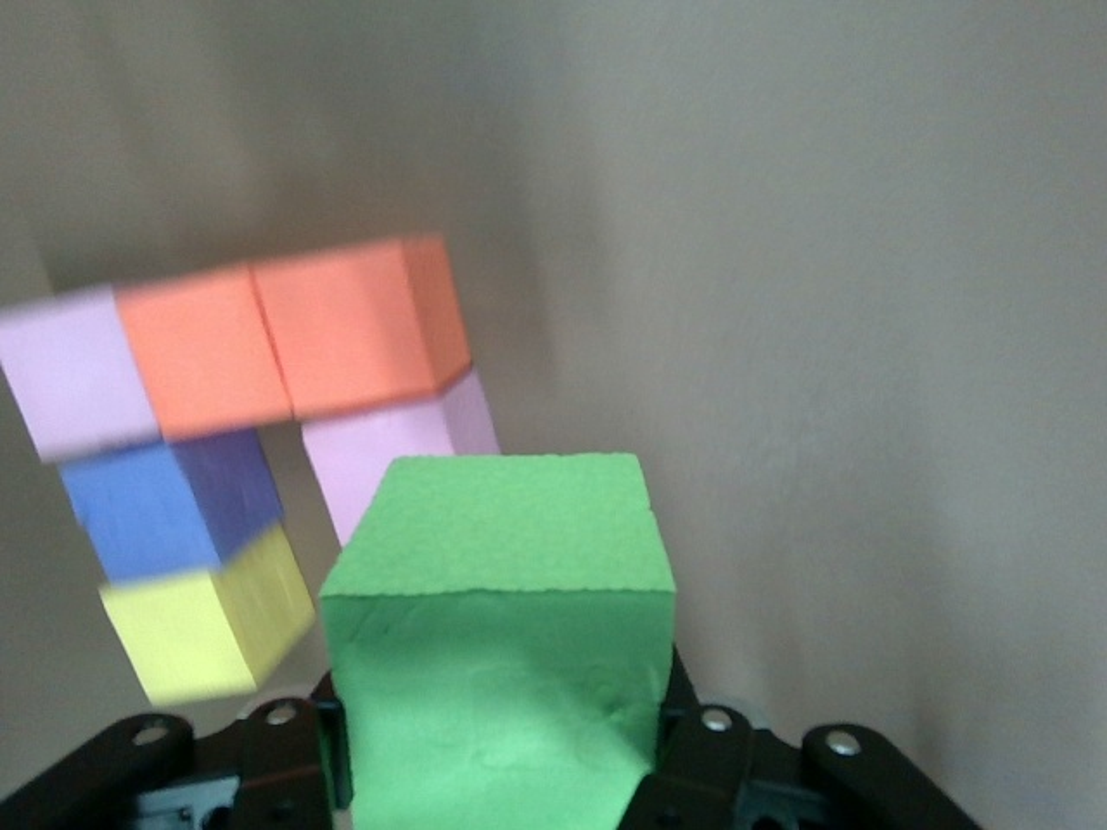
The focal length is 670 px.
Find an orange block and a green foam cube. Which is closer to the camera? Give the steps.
Orange block: at (367, 329), depth ≈ 26.4 cm
Green foam cube: at (497, 592), depth ≈ 11.1 cm
Compare the depths: 11.1 < 26.4
Closer to the camera: green foam cube
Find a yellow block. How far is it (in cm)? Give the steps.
Pixel: (201, 632)
Endpoints: (197, 573), (239, 692)
Span in the image = √((239 - 197)² + (692 - 573)²) = 126 px
Actual span ≈ 6.1 cm
Distance = focal length × actual span / span in the image = 670 × 6.1 / 126 = 32.4 cm
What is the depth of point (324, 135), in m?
0.299
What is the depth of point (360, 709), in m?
0.117
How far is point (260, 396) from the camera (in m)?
0.277
